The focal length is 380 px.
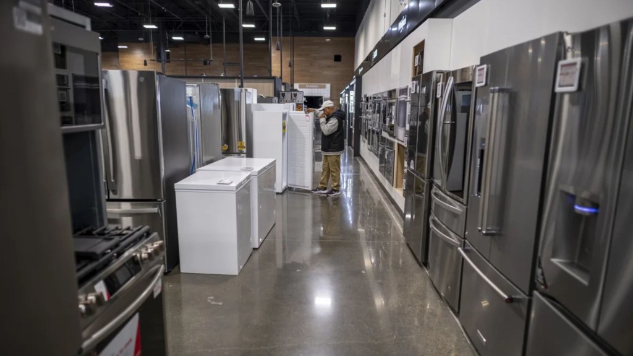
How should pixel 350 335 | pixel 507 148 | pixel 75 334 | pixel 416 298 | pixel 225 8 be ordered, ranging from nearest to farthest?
pixel 75 334
pixel 507 148
pixel 350 335
pixel 416 298
pixel 225 8

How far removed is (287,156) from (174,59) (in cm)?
1440

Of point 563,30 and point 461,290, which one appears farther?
point 461,290

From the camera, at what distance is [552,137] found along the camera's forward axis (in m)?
1.78

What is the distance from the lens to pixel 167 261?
3.66 metres

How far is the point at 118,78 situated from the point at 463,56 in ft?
11.0

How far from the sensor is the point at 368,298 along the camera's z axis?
129 inches

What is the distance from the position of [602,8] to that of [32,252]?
110 inches

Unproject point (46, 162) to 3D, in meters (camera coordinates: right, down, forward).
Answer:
(-0.75, -0.04, 1.06)

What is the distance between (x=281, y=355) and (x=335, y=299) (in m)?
0.86

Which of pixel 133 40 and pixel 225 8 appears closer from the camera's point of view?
pixel 225 8

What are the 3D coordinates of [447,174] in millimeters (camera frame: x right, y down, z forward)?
(1101, -26, 3207)

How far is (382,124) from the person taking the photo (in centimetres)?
745

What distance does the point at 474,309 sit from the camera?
2582 millimetres

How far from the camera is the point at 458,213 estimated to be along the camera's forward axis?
291 centimetres

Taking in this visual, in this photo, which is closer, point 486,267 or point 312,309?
point 486,267

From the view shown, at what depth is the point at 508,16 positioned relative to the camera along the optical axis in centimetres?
296

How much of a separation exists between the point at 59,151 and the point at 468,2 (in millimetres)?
3938

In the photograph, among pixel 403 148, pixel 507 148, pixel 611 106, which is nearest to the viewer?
pixel 611 106

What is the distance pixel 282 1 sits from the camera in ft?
46.2

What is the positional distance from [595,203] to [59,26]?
2182 millimetres

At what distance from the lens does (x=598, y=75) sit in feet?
4.92

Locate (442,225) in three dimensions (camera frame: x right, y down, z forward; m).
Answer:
(1.08, 0.40, 3.28)
